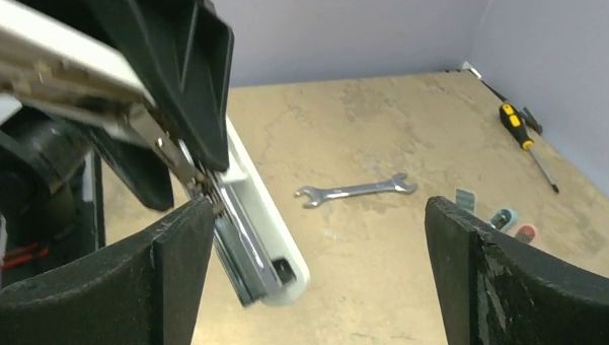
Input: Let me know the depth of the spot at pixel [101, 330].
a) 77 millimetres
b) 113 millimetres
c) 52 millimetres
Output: a)
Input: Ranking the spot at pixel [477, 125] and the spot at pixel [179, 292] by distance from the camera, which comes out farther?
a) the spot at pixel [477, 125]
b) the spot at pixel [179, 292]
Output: a)
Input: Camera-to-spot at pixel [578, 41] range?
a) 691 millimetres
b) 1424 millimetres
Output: a)
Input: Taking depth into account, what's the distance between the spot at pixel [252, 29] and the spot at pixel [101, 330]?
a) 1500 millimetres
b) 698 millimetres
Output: b)
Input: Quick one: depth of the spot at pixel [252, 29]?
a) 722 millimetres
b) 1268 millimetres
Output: a)
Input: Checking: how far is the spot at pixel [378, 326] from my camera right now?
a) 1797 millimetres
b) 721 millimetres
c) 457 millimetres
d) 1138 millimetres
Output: c)
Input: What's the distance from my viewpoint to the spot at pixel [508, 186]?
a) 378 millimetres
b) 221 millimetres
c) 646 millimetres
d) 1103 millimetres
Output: c)
